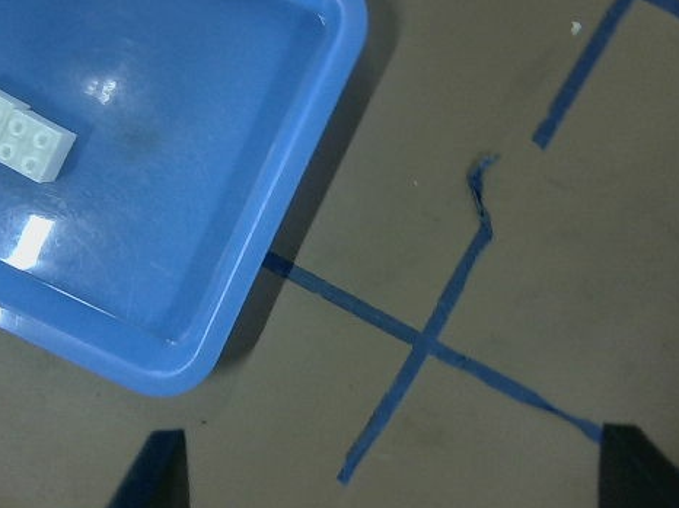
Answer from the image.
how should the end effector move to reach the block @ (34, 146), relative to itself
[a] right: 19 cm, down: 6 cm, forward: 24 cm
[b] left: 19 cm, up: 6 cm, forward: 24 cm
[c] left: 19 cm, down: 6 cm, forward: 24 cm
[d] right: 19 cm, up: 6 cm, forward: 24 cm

[b] left: 19 cm, up: 6 cm, forward: 24 cm

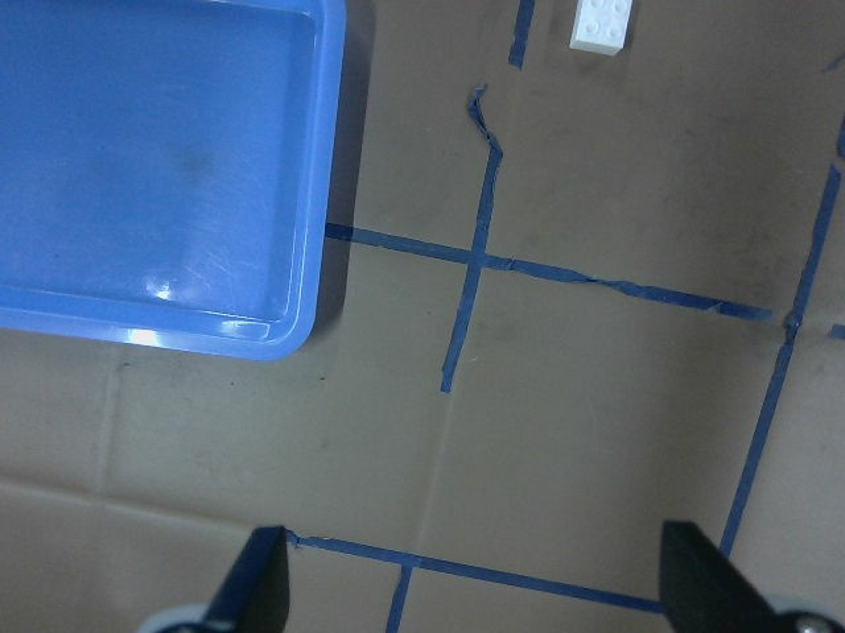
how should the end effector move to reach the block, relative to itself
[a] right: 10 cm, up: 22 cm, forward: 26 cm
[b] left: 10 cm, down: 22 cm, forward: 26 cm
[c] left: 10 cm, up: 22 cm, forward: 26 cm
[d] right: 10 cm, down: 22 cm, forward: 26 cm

[a] right: 10 cm, up: 22 cm, forward: 26 cm

